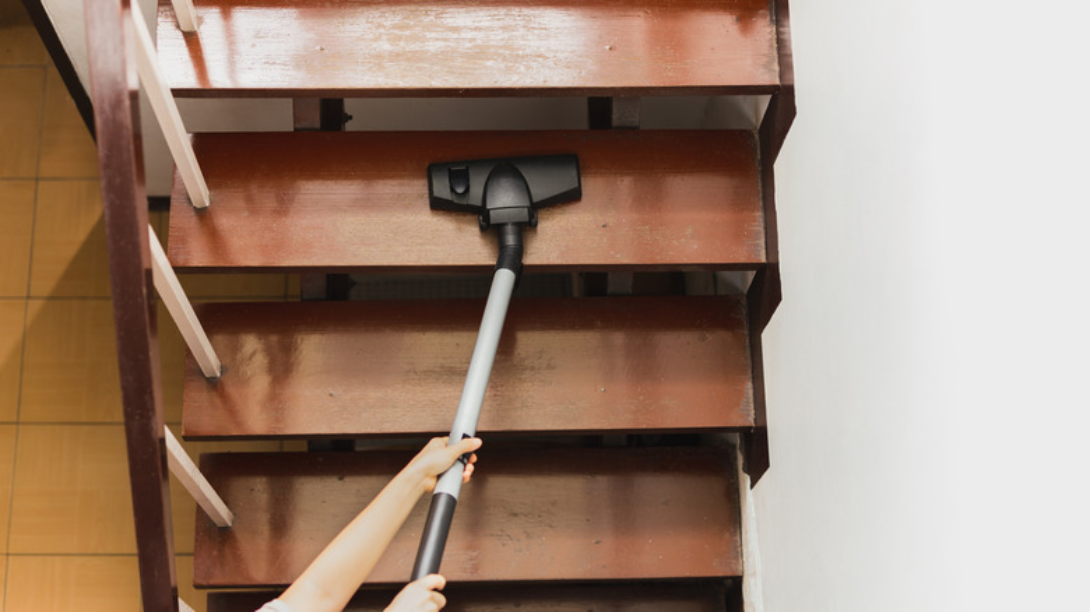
Operator: camera to the vacuum cleaner nozzle distance pls
A rough figure will do.
Robot: 2.6 metres
Operator: camera to the surface at 903,398 distance pls
A rough figure will do.
Robot: 2.1 metres
Operator: camera to the wooden stair step at 403,231 distance pls
A rough figure will do.
Robot: 2.6 metres
